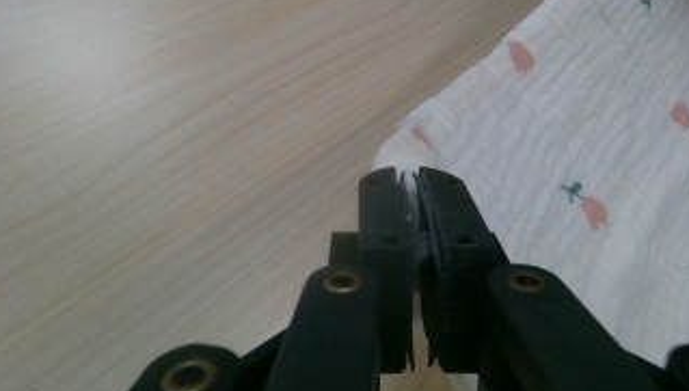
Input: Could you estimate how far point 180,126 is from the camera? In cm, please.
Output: 21.2 centimetres from the camera.
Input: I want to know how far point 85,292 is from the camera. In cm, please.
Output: About 16.2 centimetres.
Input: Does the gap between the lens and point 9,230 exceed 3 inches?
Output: yes
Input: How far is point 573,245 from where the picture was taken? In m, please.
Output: 0.189 metres from the camera.
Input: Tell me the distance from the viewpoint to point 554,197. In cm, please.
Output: It's about 19.4 centimetres away.
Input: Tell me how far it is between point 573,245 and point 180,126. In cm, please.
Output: Around 17.6 centimetres, point to point.
